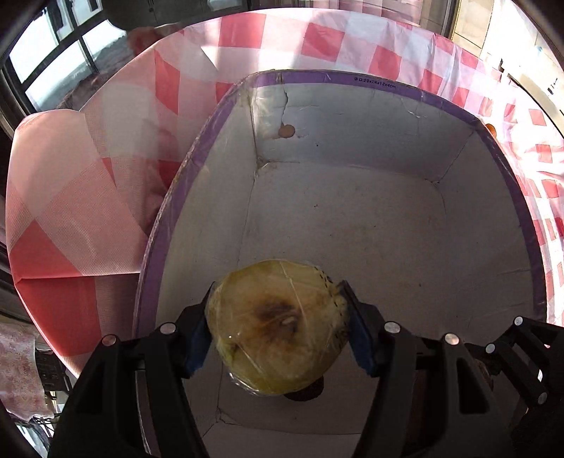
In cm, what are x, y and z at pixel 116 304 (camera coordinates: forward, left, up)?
(8.4, 8.5, -3.8)

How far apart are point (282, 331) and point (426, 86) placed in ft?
1.469

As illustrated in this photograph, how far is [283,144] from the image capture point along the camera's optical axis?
0.228 m

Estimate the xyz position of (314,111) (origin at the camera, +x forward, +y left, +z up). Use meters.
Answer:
(0.188, -0.033, 0.118)

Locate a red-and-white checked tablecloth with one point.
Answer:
(88, 197)

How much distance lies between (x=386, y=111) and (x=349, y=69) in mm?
153

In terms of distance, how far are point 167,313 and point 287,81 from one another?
0.195 m

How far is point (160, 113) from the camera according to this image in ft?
0.455

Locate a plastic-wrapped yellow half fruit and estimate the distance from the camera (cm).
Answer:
[279, 328], 8.4 cm

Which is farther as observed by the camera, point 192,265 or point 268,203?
point 268,203

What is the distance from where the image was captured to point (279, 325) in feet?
0.280

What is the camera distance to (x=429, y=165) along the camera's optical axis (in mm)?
210

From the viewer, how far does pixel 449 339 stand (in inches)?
2.39

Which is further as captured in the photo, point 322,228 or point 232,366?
point 322,228

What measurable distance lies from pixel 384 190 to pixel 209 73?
256 mm

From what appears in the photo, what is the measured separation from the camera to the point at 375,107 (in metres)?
0.170

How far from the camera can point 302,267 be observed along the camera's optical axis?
0.341ft

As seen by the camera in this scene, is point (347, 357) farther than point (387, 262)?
No

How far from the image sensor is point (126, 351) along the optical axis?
0.204ft
